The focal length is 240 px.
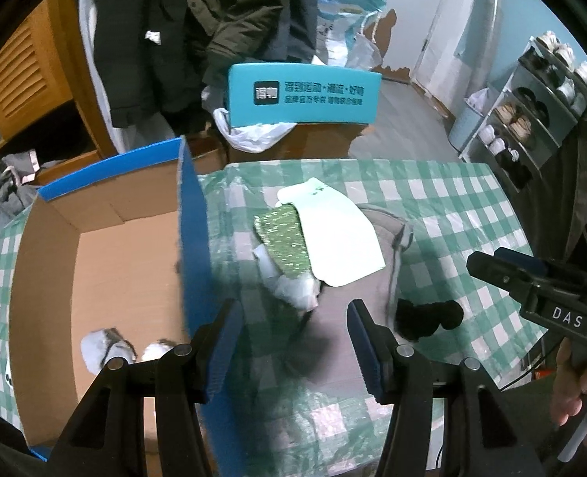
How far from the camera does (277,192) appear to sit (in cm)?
31.6

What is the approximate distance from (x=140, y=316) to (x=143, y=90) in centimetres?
45.8

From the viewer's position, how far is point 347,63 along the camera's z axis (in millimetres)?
445

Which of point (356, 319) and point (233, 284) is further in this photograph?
point (233, 284)

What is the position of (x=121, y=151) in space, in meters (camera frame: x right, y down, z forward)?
(-0.498, -0.254, 0.535)

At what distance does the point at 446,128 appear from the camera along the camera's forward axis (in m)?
1.21

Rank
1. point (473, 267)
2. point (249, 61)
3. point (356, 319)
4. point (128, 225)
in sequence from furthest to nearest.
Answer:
point (249, 61) > point (128, 225) > point (473, 267) > point (356, 319)

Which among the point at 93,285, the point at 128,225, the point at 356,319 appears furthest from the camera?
the point at 128,225

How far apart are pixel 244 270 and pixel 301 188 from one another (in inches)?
5.49

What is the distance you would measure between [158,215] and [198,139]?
51.9 centimetres

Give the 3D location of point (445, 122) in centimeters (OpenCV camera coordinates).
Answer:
(103.4, -79.0, 125.3)

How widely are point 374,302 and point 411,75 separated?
1.97 m

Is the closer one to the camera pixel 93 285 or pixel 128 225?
pixel 93 285

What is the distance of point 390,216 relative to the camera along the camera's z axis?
0.26 m

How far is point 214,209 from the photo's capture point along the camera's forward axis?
0.29 meters

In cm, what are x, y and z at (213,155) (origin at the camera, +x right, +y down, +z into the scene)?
(-22.8, -23.8, 63.3)

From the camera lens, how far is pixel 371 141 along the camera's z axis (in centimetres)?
99.8

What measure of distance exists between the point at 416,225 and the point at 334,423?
29.6cm

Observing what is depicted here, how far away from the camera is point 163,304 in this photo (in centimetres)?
23.4

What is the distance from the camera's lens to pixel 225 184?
0.30 m

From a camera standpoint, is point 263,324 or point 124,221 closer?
point 263,324

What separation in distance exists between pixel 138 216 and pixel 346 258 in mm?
267

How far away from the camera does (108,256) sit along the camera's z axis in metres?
0.25
